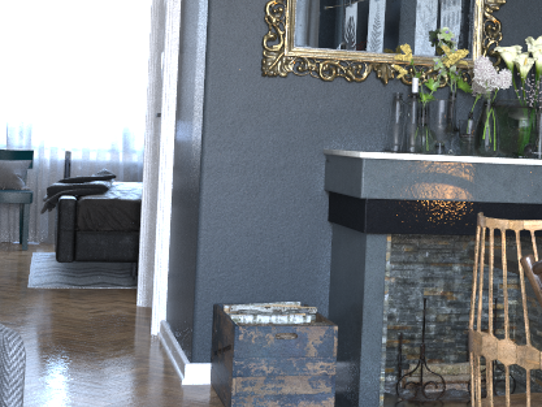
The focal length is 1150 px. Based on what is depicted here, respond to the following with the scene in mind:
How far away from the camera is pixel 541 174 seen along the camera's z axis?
4372 millimetres

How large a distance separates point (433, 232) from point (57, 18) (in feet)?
21.4

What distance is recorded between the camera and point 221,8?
471cm

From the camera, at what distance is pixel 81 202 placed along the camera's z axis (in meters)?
7.65

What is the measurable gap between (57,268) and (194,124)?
12.2ft

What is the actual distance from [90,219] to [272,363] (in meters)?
3.61

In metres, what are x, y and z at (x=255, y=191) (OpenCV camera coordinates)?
(-0.06, -0.05, 4.79)

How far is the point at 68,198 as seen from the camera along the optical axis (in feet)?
24.6

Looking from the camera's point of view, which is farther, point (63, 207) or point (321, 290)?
point (63, 207)

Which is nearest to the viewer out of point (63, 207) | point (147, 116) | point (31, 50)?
point (147, 116)

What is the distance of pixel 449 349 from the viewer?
4941mm

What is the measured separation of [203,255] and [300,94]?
77 cm

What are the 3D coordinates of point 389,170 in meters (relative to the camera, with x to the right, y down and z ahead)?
(0.44, -0.12, 4.26)

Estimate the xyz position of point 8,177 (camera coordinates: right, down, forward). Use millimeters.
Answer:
(-2139, -223, 9838)

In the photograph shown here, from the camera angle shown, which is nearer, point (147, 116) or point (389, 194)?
point (389, 194)

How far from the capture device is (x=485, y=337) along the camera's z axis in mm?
2689

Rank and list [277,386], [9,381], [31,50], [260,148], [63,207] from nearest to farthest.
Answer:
1. [9,381]
2. [277,386]
3. [260,148]
4. [63,207]
5. [31,50]

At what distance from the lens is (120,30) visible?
10.2 meters

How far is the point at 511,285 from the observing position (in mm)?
4976

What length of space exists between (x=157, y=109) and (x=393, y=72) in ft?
7.31

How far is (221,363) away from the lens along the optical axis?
4491mm

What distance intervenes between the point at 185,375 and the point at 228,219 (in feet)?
2.13

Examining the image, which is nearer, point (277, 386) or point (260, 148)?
point (277, 386)
